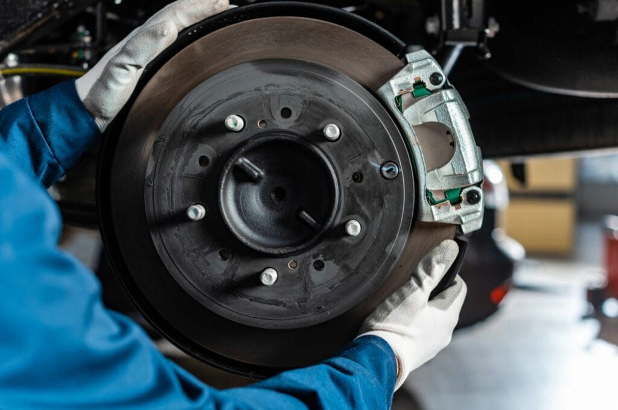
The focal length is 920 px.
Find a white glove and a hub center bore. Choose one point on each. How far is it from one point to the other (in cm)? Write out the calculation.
White glove: pixel (420, 313), depth ≈ 87.2 cm
Hub center bore: pixel (278, 193), depth ≈ 85.7 cm
Gap in the image plane ≈ 17.6 cm
Depth gap = 87.2 − 85.7 = 1.5 cm
Distance = √(gap in the image plane² + depth gap²) = √(17.6² + 1.5²) = 17.7 cm
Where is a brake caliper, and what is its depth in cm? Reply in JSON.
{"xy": [438, 143], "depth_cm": 85.7}
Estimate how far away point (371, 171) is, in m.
0.850
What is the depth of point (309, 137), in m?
0.845
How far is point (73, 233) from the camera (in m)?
1.146
